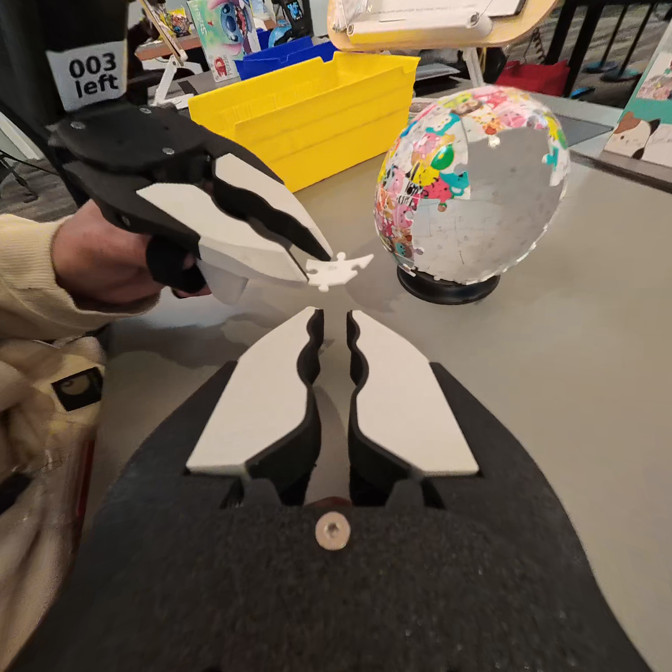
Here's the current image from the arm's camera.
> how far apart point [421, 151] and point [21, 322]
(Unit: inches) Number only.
11.8
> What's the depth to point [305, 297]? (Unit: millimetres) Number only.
276
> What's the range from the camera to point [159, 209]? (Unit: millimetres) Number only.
137
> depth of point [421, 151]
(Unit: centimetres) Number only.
16.9
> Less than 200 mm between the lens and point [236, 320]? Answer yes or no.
No
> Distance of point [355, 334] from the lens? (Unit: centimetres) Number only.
11.0
